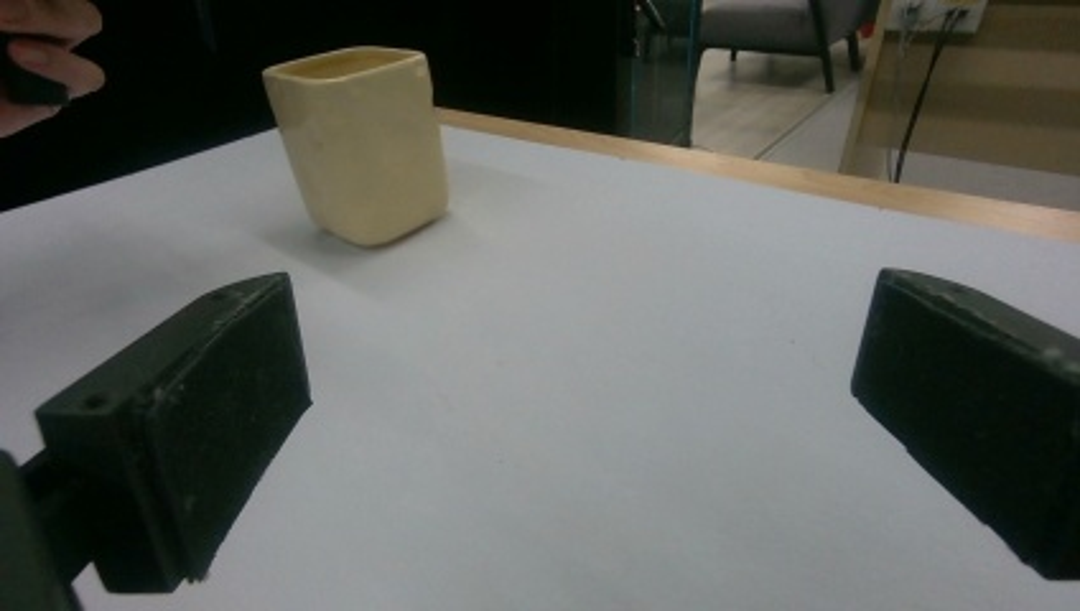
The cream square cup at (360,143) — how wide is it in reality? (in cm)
around 9.7 centimetres

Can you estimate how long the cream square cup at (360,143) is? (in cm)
around 14.2 centimetres

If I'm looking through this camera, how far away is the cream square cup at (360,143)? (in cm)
around 33.0 centimetres

